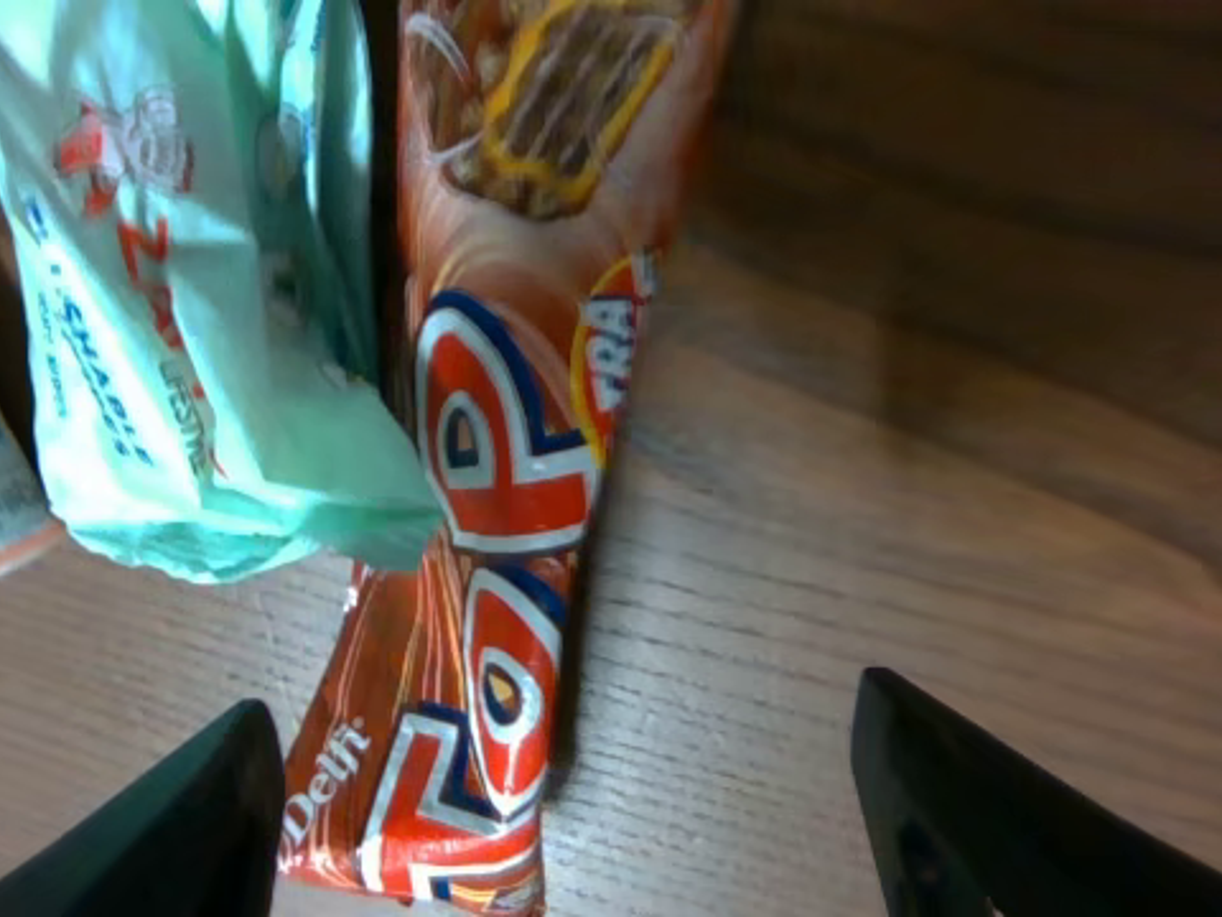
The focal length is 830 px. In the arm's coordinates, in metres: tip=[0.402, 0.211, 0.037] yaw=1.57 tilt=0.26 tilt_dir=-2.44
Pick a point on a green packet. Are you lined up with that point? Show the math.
Green packet: at (174, 110)
Spot straight below the gripper: (553, 715)
Gap right in the image ≈ -0.043 m
Gap up in the image ≈ 0.072 m
Image right, in the arm's axes = (cos(yaw), sin(yaw)) = (cos(1.57), sin(1.57)) = (0.001, 1.000)
Image up, in the arm's axes = (-sin(yaw), cos(yaw)) = (-1.000, 0.001)
Move = gap right × image right + gap up × image up = -0.043 × (0.001, 1.000) + 0.072 × (-1.000, 0.001) = (-0.072, -0.043) m
Goal = tip + move = (0.402, 0.211) + (-0.072, -0.043) = (0.330, 0.168) m
Distance to move = √((-0.072)² + (-0.043)²) = 0.084 m
Lined up (within 0.02 m)? 0.084 ≥ 0.02, so no
